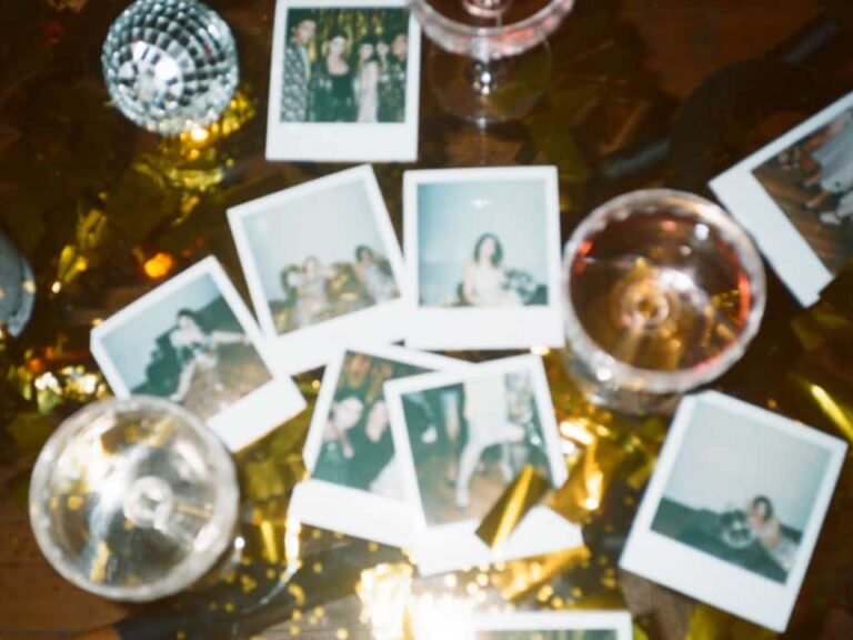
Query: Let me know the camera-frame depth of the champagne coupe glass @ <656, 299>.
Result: 75.0 cm
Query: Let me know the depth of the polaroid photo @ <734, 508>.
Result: 74.0 cm
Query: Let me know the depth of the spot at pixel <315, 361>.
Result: 77.5 cm
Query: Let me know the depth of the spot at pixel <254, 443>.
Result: 77.3 cm
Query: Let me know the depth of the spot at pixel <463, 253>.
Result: 77.5 cm
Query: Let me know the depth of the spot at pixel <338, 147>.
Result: 78.7 cm
